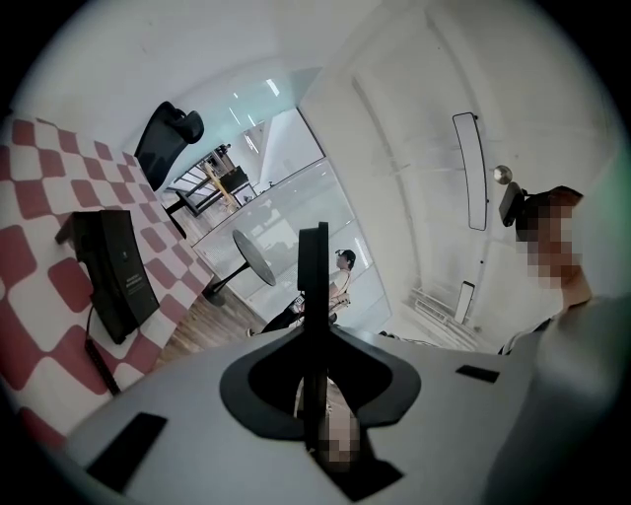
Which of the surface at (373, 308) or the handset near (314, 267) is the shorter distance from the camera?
the handset near (314, 267)

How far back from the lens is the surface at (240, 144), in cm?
about 265.1 centimeters

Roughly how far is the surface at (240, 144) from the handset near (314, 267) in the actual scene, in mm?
about 3941 millimeters

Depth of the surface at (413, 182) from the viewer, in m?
about 2.030 meters

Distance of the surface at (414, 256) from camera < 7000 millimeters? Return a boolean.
true

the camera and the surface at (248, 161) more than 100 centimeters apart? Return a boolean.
true

